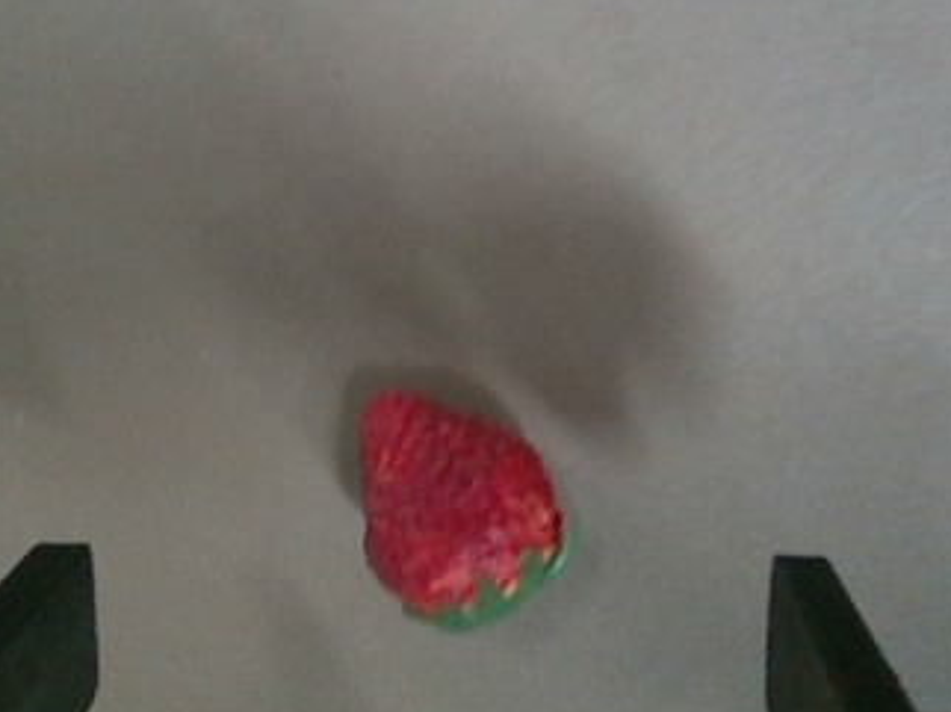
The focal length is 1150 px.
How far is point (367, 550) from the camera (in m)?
0.18
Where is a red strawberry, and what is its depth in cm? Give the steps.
Position in the image: (459, 500)
Endpoints: (458, 411), (469, 623)
Apparent span = √((469 - 458)² + (623 - 411)²) = 212 px
Physical span ≈ 3.2 cm
Distance = focal length × physical span / apparent span = 1150 × 3.2 / 212 = 17.4 cm
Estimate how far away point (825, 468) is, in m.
0.19
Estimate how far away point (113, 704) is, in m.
0.20
